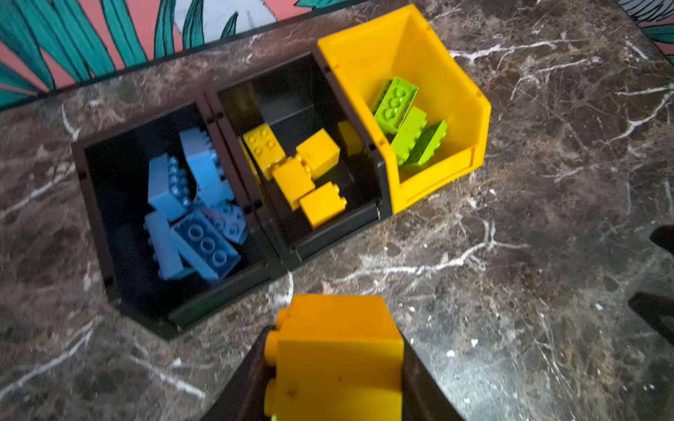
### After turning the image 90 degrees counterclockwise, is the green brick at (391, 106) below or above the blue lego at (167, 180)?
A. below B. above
B

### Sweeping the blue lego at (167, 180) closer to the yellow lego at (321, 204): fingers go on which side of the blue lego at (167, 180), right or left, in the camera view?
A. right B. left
B

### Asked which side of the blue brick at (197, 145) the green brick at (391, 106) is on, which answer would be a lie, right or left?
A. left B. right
A

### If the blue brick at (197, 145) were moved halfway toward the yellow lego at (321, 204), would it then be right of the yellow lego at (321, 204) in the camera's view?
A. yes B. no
B

